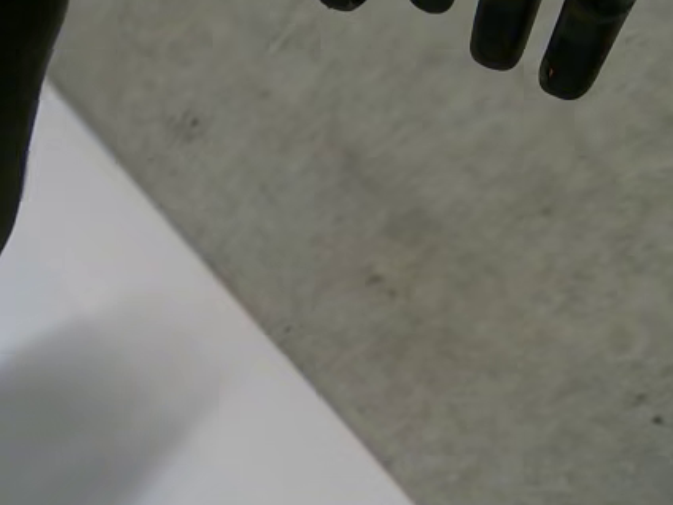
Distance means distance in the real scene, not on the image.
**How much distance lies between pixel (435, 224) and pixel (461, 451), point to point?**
20.1 cm.

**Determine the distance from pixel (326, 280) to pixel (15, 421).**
29.1 cm.

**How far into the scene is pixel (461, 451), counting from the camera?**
55.3 cm.

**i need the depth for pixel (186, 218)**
54.7 cm.

